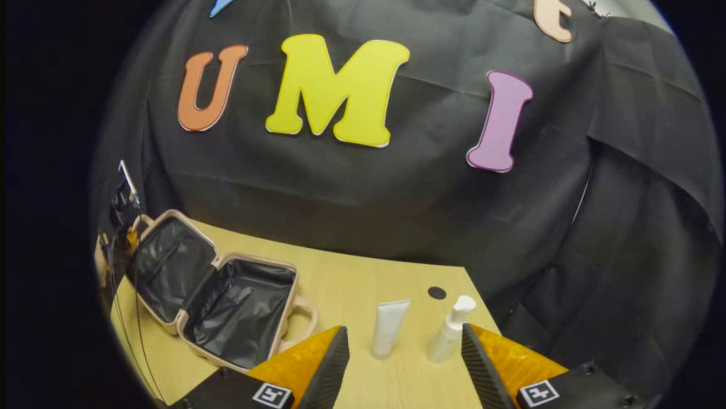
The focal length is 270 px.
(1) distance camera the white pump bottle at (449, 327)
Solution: 42.4 cm
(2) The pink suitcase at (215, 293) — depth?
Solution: 51.3 cm
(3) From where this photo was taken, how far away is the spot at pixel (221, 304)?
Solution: 49.8 cm
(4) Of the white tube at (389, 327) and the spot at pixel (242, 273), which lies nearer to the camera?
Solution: The white tube at (389, 327)
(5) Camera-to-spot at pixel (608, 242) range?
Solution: 66.7 cm
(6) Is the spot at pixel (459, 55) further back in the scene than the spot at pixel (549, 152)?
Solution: No
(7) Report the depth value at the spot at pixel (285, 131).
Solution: 74.1 cm
